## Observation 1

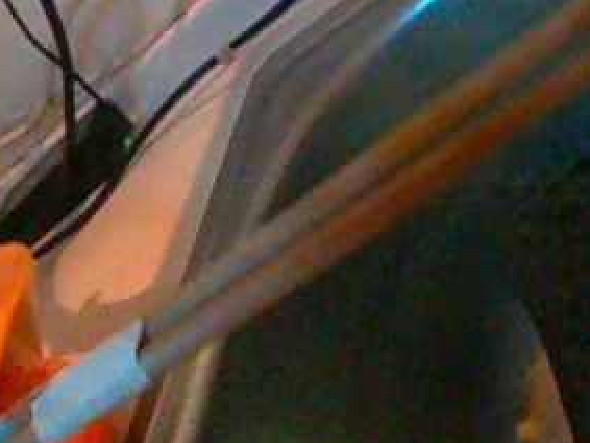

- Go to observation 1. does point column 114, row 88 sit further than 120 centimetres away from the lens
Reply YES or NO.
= NO
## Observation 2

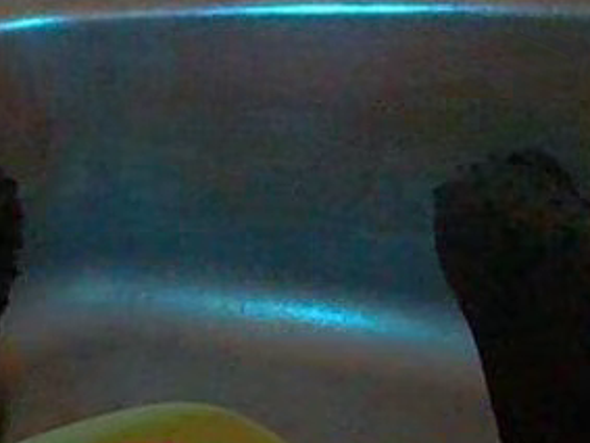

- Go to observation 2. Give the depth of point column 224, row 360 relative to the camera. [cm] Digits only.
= 40.5
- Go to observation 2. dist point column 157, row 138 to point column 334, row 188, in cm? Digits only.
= 8.3
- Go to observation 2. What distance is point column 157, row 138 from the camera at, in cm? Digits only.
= 37.5
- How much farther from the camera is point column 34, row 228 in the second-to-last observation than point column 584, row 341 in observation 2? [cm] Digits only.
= 49.9
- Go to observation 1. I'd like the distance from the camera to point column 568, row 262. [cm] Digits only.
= 9.2
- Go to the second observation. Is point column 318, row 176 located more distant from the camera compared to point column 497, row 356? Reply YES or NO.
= YES
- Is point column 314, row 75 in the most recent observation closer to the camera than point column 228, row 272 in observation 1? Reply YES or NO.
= NO
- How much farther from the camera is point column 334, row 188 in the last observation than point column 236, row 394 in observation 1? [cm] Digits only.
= 5.5
